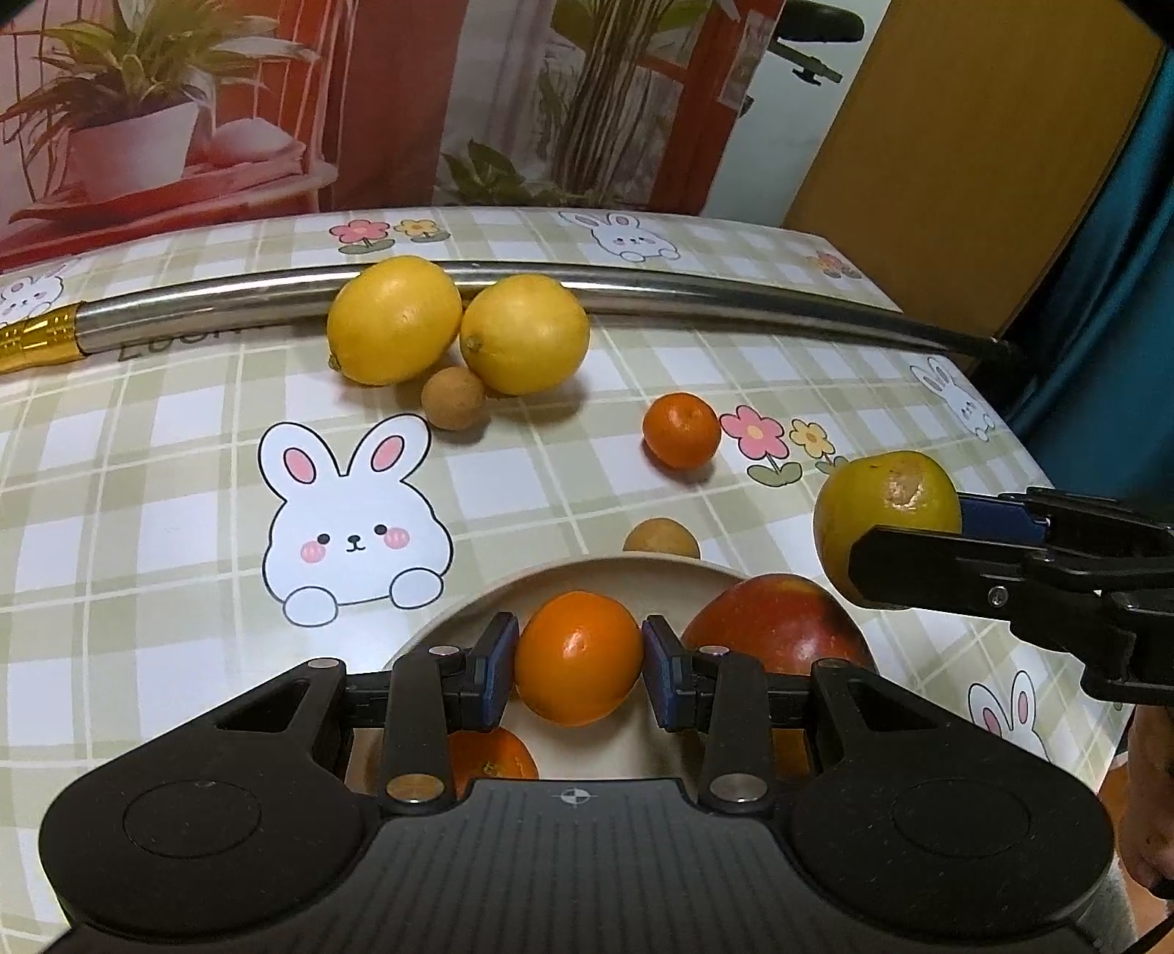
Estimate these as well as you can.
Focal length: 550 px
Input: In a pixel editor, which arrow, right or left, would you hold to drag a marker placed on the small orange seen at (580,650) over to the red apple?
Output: right
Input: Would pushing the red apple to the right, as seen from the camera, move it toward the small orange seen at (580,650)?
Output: no
